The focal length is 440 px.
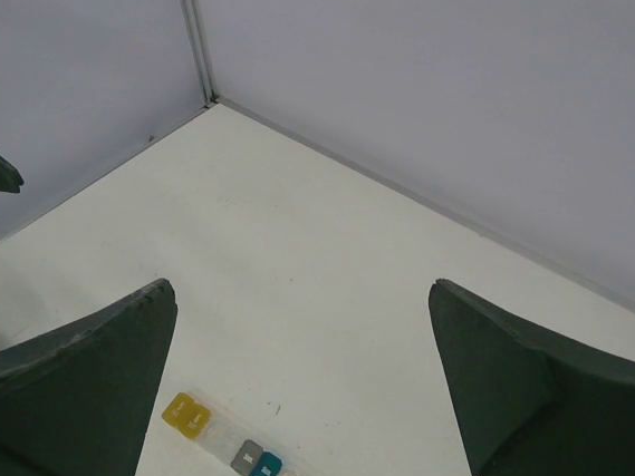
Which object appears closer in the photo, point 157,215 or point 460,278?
point 460,278

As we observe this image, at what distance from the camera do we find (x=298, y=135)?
0.986 m

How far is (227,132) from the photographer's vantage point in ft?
3.280

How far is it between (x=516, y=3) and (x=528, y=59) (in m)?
0.074

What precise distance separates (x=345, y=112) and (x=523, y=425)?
823 millimetres

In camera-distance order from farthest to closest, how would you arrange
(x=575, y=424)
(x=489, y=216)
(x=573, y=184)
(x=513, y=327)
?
(x=489, y=216) → (x=573, y=184) → (x=513, y=327) → (x=575, y=424)

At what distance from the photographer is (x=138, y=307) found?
0.376 feet

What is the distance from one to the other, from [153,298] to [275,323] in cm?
57.5

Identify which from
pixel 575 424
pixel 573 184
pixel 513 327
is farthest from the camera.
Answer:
pixel 573 184

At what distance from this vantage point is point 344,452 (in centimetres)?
57.0

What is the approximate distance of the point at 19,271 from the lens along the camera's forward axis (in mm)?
754

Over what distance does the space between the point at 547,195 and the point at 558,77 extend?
19.5 centimetres

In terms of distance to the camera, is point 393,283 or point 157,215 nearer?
point 393,283

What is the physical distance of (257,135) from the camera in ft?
3.256

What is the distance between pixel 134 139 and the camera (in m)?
1.019

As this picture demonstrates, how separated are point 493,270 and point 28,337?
0.772m

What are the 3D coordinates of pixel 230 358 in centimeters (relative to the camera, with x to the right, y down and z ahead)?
(-13.1, 18.1, 65.1)

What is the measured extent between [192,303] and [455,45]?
1.874ft

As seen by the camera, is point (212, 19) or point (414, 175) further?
point (212, 19)

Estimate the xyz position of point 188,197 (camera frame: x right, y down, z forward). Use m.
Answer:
(-0.260, -0.081, 0.865)

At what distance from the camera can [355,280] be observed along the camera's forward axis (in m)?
0.739

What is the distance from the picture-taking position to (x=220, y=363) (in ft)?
2.121

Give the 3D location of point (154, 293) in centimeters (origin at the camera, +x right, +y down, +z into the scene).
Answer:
(-4.8, 1.6, 12.6)
